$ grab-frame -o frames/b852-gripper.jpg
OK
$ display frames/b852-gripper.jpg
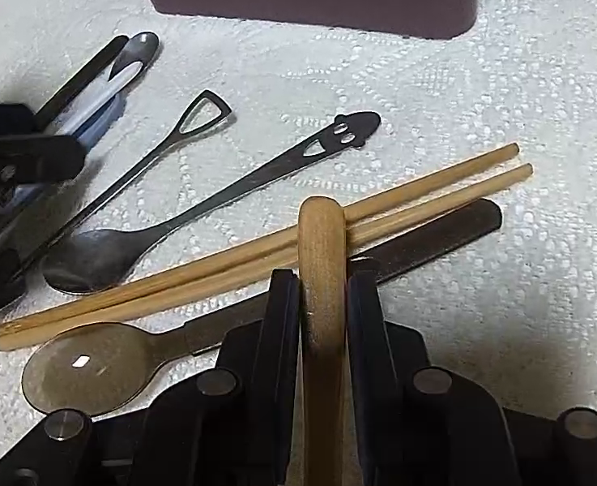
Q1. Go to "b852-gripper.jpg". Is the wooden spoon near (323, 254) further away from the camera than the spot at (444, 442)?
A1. Yes.

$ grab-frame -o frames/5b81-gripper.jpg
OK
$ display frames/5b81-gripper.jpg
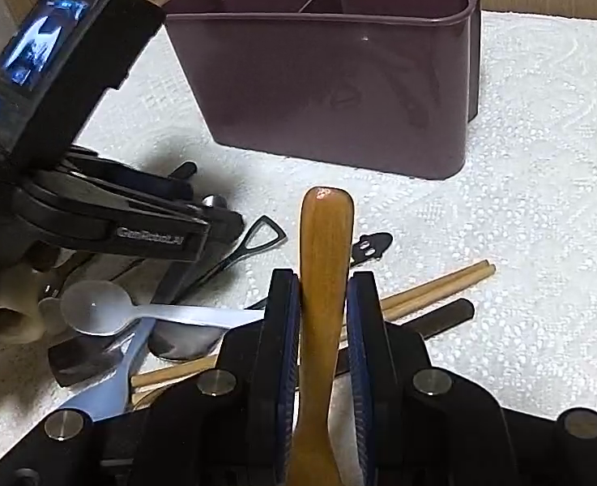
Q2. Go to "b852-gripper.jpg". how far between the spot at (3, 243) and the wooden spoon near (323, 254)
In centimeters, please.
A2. 15.4

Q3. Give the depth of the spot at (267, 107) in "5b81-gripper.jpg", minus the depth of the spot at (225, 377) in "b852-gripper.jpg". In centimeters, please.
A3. 21.1

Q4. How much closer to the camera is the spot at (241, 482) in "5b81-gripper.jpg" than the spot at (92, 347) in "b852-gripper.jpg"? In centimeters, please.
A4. 8.4

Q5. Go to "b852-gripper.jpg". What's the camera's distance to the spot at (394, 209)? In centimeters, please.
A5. 16.2

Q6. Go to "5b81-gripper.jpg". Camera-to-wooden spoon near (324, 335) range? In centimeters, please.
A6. 12.9

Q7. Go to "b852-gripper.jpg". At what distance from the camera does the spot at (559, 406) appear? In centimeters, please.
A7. 12.2

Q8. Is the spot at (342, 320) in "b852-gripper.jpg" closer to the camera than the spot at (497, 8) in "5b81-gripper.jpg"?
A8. Yes.

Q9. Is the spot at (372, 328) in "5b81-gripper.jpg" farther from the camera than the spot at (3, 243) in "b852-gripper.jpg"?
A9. No.

